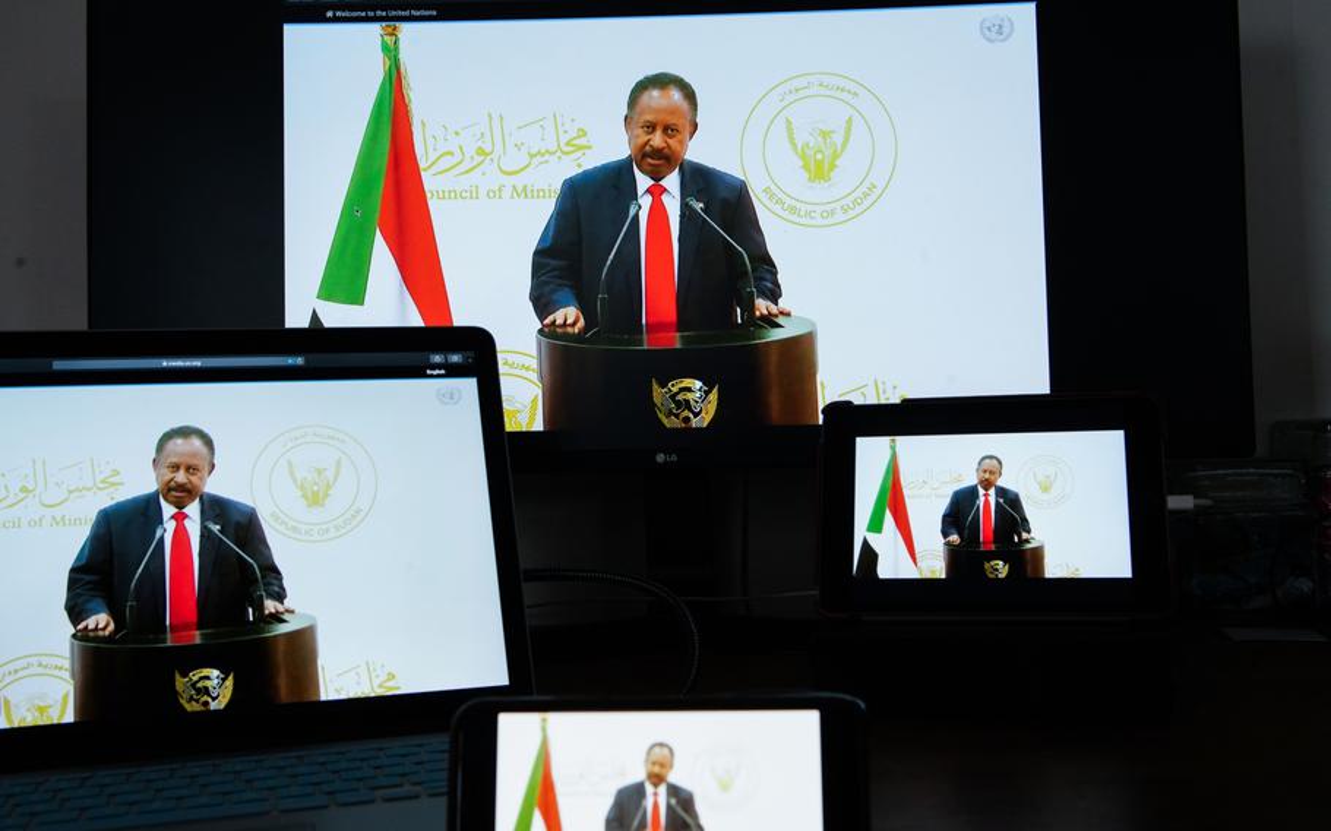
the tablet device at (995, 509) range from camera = 70.7 cm.
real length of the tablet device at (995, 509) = 19.0 cm.
